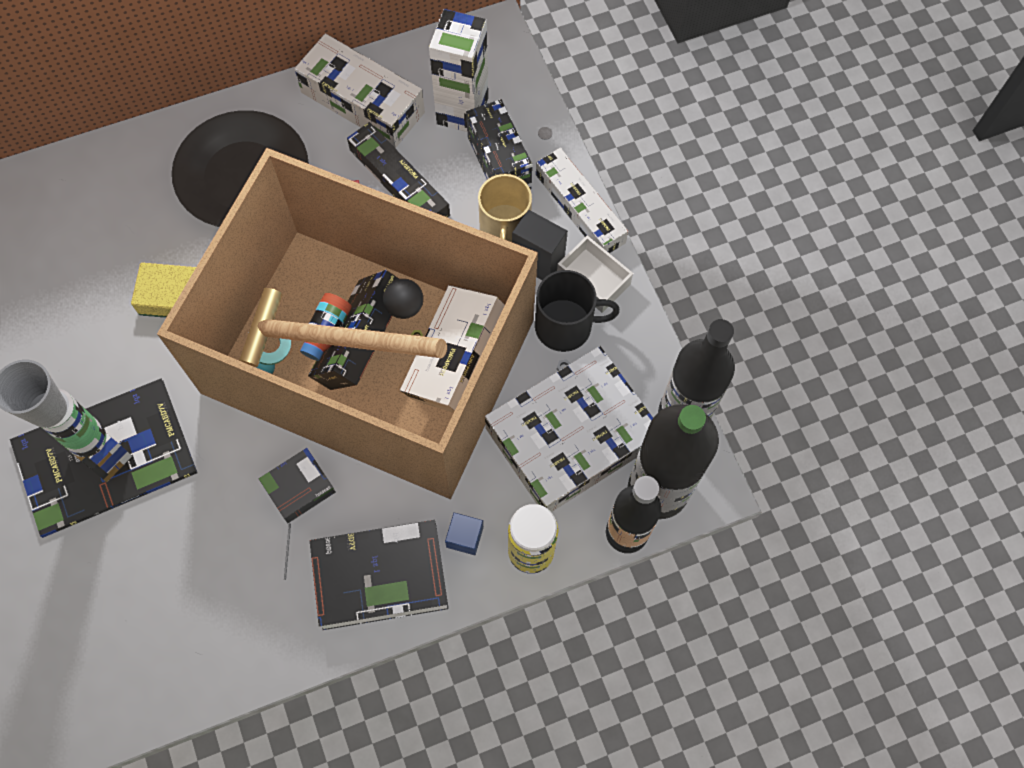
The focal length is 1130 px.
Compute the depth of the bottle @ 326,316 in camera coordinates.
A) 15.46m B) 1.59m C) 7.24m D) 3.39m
B
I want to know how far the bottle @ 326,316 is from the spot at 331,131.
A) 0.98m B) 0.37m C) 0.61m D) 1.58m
B
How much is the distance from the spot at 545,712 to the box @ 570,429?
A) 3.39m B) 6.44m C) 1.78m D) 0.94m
D
